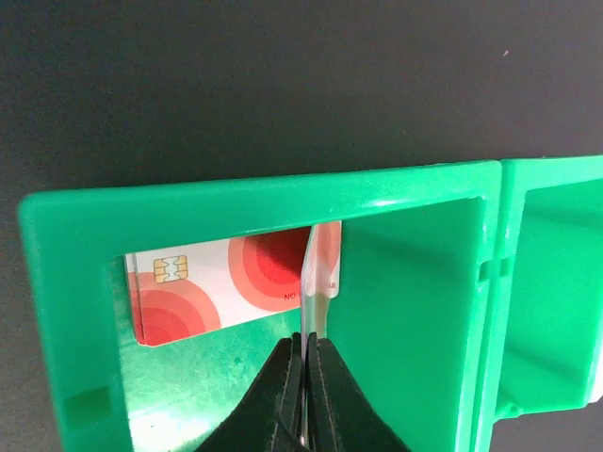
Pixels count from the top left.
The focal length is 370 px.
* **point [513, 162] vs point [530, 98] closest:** Point [513, 162].
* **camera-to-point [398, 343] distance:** 149 millimeters.
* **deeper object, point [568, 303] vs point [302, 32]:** Point [568, 303].
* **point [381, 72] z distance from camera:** 180 millimeters.
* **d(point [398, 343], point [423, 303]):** 24 millimeters.
